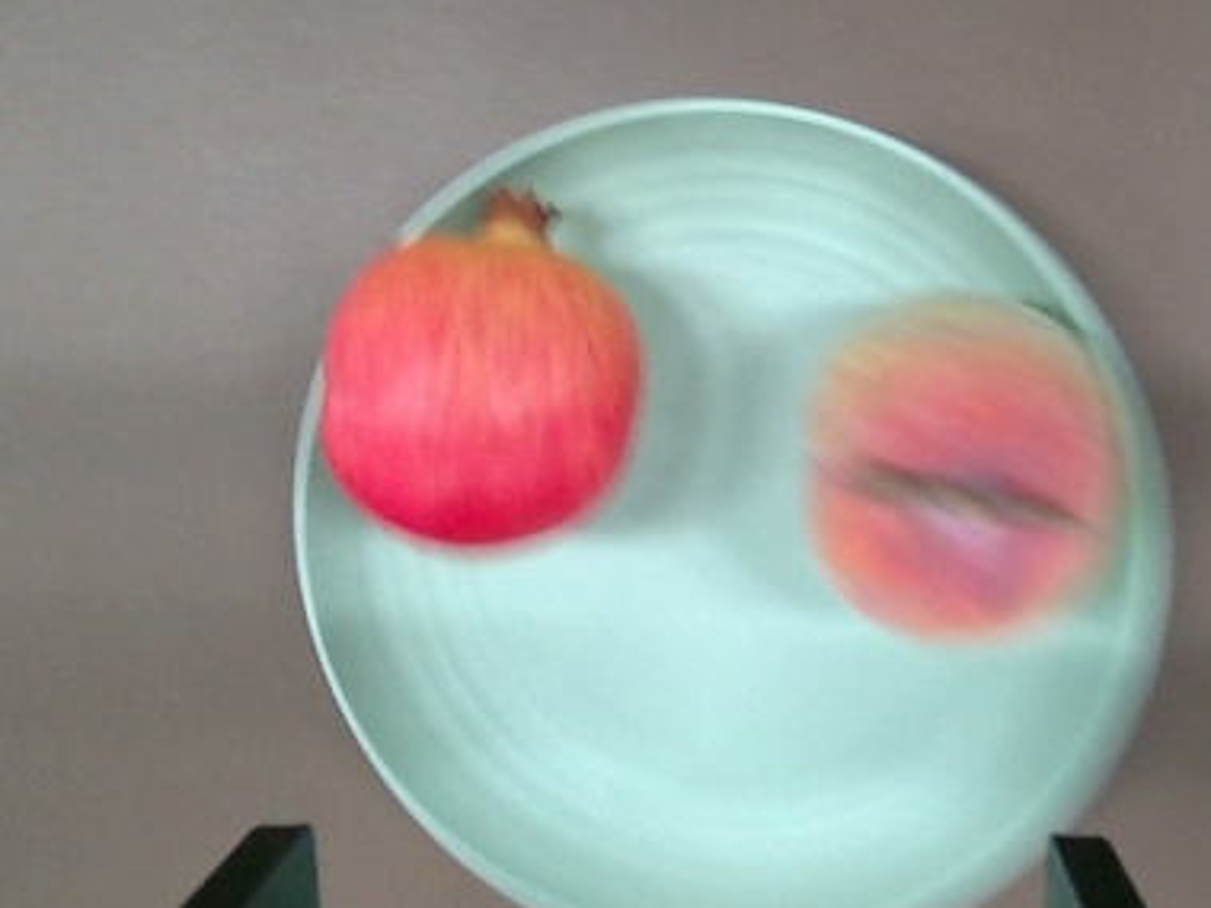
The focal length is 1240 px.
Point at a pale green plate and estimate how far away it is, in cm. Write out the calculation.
Location: (704, 762)
Endpoints: (523, 902), (950, 170)
Size in the image = √((950 − 523)² + (902 − 170)²) = 847 px
Actual size ≈ 22.9 cm
Distance from the camera = focal length × actual size ÷ size in the image = 1240 × 22.9 ÷ 847 = 33.5 cm
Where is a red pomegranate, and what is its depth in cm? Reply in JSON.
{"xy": [480, 388], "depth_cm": 27.9}
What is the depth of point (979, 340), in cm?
27.0
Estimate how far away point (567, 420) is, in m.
0.28
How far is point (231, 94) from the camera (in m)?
0.35
